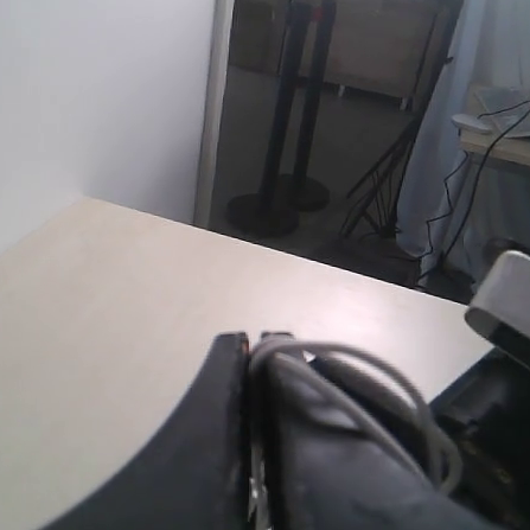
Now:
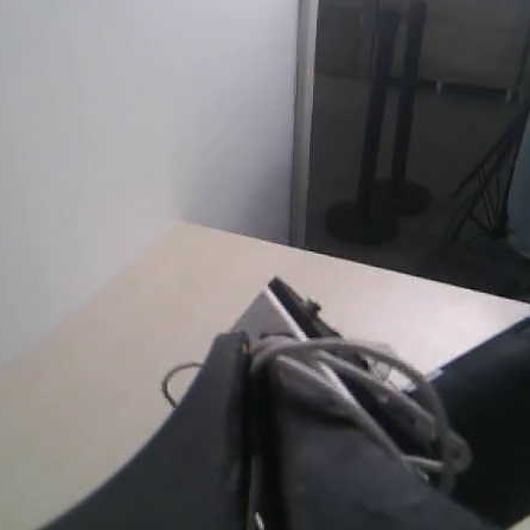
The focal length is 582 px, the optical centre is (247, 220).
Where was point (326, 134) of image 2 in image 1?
[233, 126]
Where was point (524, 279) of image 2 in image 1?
[410, 274]
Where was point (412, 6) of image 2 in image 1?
[323, 5]
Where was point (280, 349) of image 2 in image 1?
on the gripper
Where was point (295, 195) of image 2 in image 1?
[202, 180]
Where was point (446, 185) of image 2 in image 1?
[344, 184]
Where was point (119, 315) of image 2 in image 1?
[13, 289]
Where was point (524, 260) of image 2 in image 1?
[409, 258]
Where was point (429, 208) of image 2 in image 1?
[328, 204]
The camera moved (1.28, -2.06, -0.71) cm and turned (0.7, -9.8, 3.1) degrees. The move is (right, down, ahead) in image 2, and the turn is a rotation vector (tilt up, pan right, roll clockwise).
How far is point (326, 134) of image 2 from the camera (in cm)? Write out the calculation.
In image 1: (233, 126)
Lens distortion: small
Without the rotation = (233, 126) rotated by (-0.7, 9.8, -3.1) degrees = (328, 131)
Shift in y = 131 − 134 = -3 px, too small to triangulate
Depth by eye ≈ 345.4 cm
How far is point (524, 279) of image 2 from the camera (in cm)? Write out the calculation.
In image 1: (410, 274)
Lens distortion: small
Without the rotation = (410, 274) rotated by (-0.7, 9.8, -3.1) degrees = (527, 273)
Shift in y = 273 − 279 = -6 px, too small to triangulate
Depth by eye ≈ 211.5 cm
